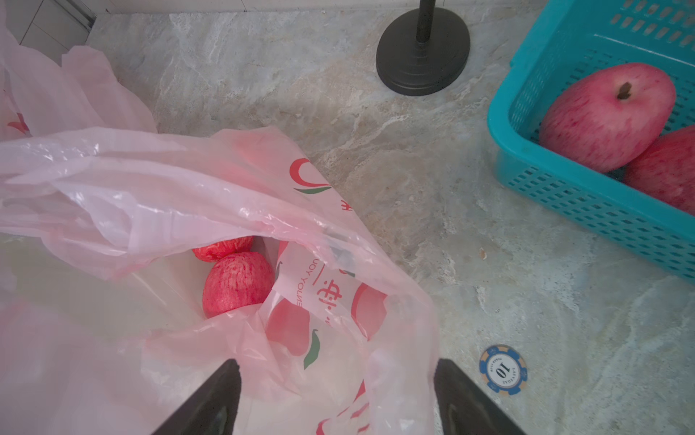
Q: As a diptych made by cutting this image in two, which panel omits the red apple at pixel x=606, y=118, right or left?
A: Left
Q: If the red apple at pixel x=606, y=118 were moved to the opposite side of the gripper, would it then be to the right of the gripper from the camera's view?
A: No
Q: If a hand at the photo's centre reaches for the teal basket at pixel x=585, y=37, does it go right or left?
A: Right
